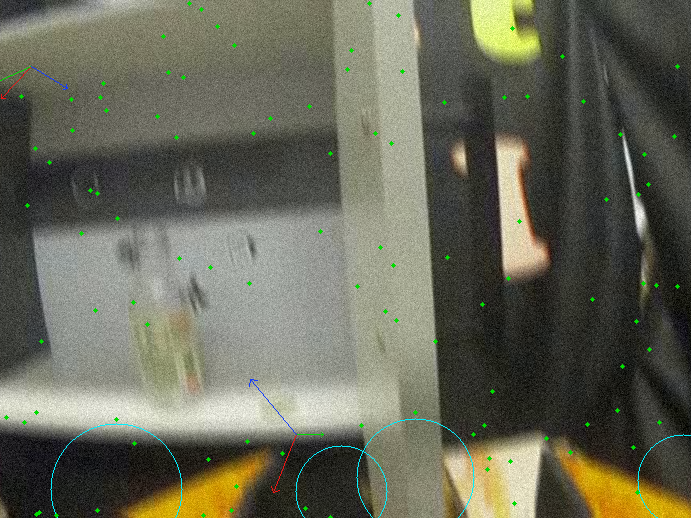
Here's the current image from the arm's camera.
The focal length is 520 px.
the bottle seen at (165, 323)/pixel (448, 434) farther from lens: pixel (448, 434)
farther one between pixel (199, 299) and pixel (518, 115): pixel (518, 115)
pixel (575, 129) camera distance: 0.997 m
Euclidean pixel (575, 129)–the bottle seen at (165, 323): 0.960 m
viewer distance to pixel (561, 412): 0.976 m
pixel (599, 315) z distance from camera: 0.973 m
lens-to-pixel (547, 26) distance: 1.023 m
